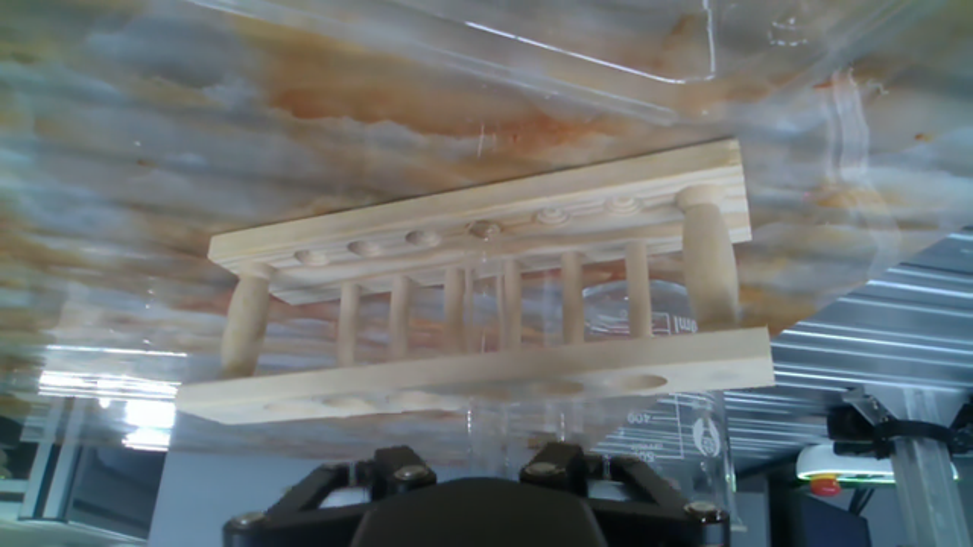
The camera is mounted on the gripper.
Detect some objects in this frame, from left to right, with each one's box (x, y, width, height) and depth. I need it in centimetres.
- wooden test tube rack: [176, 140, 598, 284]; 25.4 cm
- clear plastic tray: [192, 0, 745, 125]; 21.2 cm

